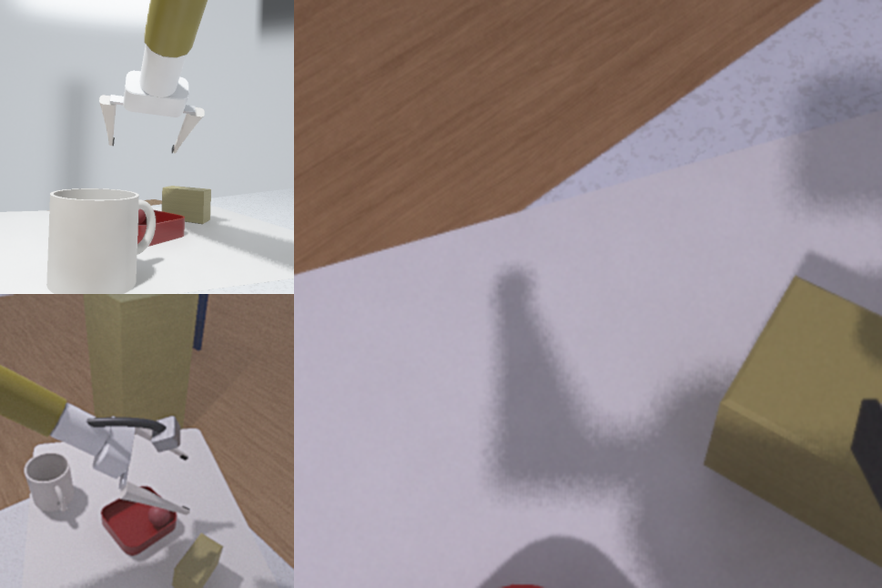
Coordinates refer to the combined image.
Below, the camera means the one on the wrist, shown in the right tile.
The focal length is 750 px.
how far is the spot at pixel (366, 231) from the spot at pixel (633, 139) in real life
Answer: 44.9in
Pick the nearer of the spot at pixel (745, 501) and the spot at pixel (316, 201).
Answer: The spot at pixel (745, 501)
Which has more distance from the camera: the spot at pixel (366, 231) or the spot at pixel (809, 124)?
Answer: The spot at pixel (366, 231)
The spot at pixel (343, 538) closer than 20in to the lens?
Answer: Yes
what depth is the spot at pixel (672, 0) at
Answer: 62.9in
